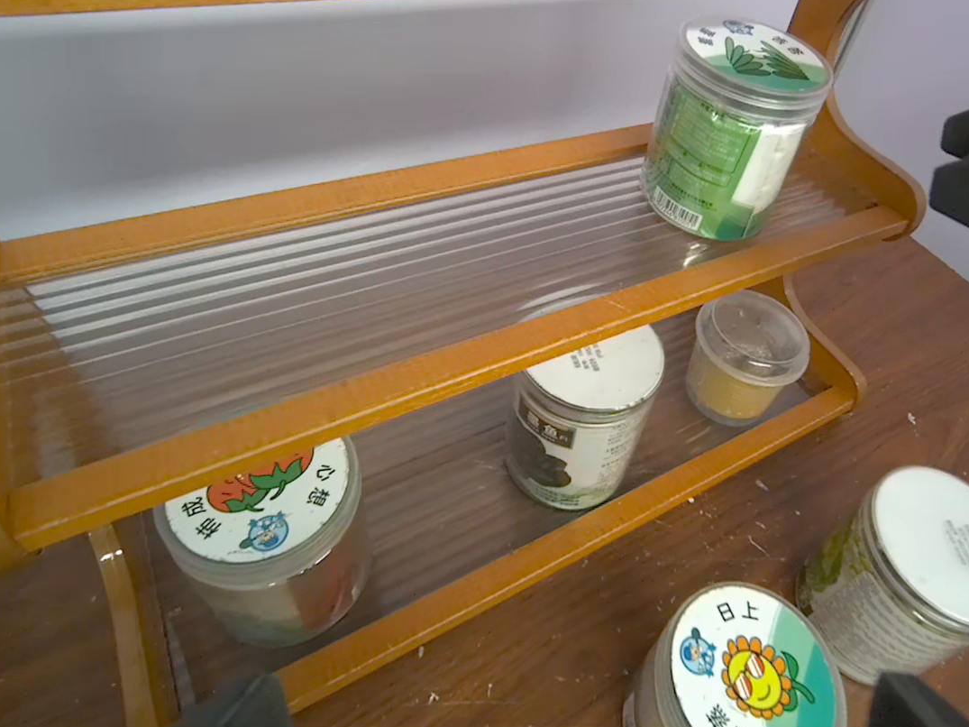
(1) Can you tell me how I should move the hand, sideways, vertically and forward or back, to get to the green-lidded jar at [751, 80]?
Solution: 9.1 centimetres to the right / 5.8 centimetres up / 25.9 centimetres forward
(2) distance from fingertips to the small tub at [264, 538]?
Solution: 20.7 centimetres
